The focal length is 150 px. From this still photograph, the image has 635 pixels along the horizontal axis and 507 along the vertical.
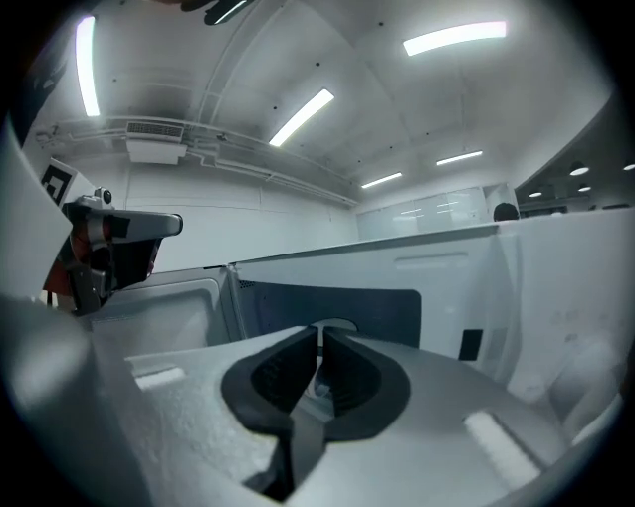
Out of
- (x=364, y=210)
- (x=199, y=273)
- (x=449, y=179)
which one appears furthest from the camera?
(x=364, y=210)

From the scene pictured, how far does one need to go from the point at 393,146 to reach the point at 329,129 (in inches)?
83.91

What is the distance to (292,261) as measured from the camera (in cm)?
16.1

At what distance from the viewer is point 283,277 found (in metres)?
0.18

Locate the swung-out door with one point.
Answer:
(168, 302)

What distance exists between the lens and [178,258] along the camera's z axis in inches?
83.87

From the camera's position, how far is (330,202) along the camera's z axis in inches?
212.60

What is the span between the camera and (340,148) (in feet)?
12.15

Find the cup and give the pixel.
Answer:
(337,324)

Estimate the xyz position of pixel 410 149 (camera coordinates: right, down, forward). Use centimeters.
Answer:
(279.2, -310.4, 353.3)

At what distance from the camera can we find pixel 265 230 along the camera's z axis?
3.47 meters

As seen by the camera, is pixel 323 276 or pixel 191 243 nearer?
pixel 323 276

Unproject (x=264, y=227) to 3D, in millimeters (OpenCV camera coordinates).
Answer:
(-1276, -631, 3457)

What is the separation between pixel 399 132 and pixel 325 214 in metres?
3.33

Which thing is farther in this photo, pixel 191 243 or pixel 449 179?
pixel 449 179

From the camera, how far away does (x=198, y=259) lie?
2.40 m

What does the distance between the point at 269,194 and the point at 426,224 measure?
4.96m

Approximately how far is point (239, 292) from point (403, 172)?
6165mm

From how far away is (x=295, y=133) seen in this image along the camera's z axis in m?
2.93
